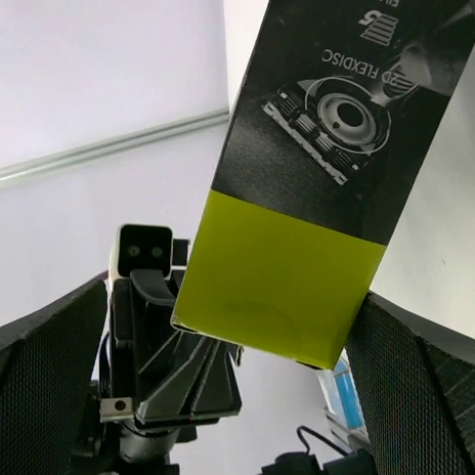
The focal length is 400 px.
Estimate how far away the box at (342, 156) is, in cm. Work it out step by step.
Actual size: about 5.1 cm
Endpoints: (235, 110), (410, 186)
Size in pixels = sqrt((410 - 235)^2 + (186 - 110)^2) = 191 px
Depth = focal length * actual size / size in pixels = 400 * 5.1 / 191 = 10.7 cm
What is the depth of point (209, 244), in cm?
11.0
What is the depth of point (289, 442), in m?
0.818
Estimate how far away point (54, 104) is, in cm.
83.9
